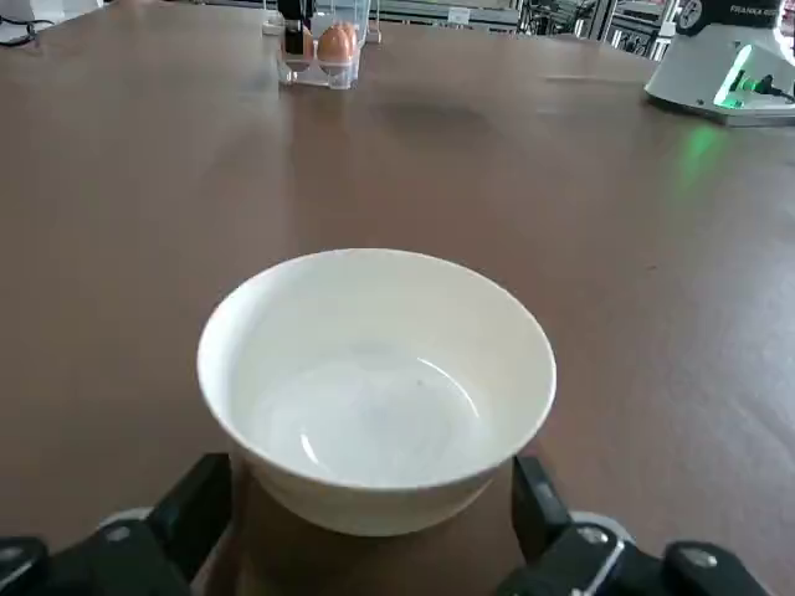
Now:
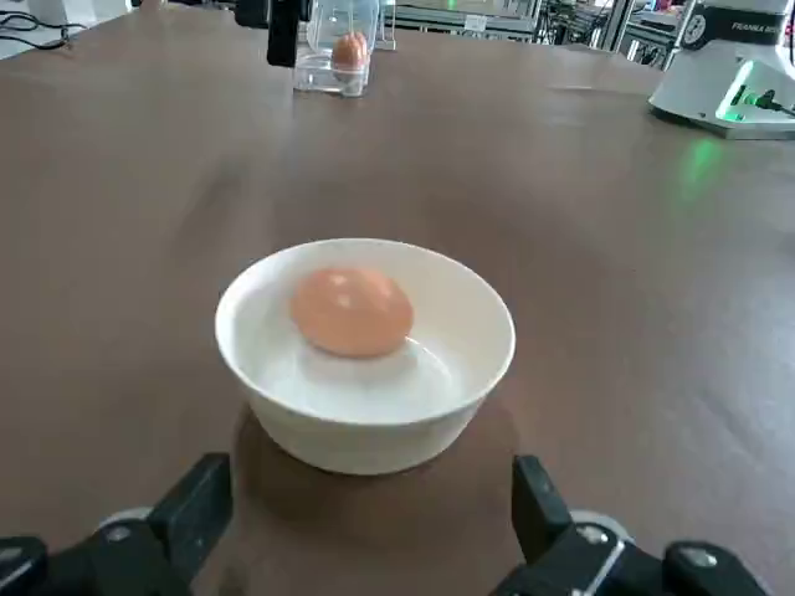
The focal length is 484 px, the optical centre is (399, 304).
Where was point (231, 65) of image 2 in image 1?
[212, 60]
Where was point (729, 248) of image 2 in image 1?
[748, 241]
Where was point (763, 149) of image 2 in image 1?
[764, 136]
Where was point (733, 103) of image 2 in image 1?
[731, 89]
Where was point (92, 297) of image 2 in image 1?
[66, 319]
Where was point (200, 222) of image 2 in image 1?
[185, 230]
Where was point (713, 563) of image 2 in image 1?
on the gripper
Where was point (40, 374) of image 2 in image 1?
out of view
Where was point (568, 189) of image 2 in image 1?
[574, 183]
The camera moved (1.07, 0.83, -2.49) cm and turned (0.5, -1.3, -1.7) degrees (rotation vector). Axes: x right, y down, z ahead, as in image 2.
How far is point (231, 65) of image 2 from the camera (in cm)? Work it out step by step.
Same point in image 1: (212, 60)
Lens distortion: small
Corrected for the turn = (212, 60) rotated by (-0.5, 1.3, 1.7) degrees = (232, 62)
Disparity in y = 62 - 65 = -3 px, too small to triangulate
Estimated depth ≈ 73.1 cm
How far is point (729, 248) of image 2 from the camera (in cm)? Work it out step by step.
Same point in image 1: (748, 241)
Lens distortion: small
Corrected for the turn = (748, 241) rotated by (-0.5, 1.3, 1.7) degrees = (766, 255)
Disparity in x = 766 - 729 = 37 px
Pixels from centre = 766 - 399 = 367 px
Depth = (focal length · move right - pixels from centre · move ahead) / disparity = (484 · 1.07 - 367 · (-2.49)) / 37 = (517.88 - (-913.83)) / 37 = 1431.71 / 37 = 38.7 cm
